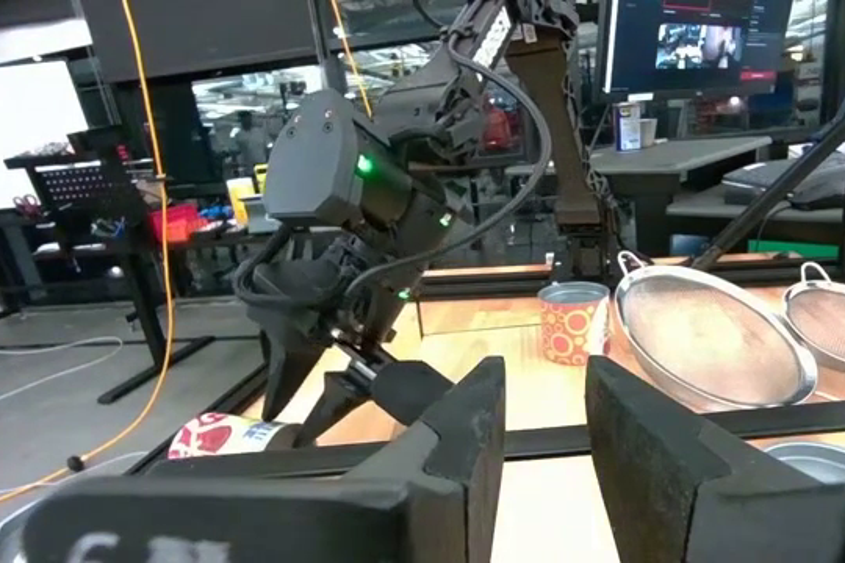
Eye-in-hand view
Ignore everything else; how wide is the can at pixel 573,299 (centimetres)? Answer: approx. 5.7 centimetres
Depth reading at the can at pixel 573,299 (centimetres)? Answer: approx. 45.8 centimetres
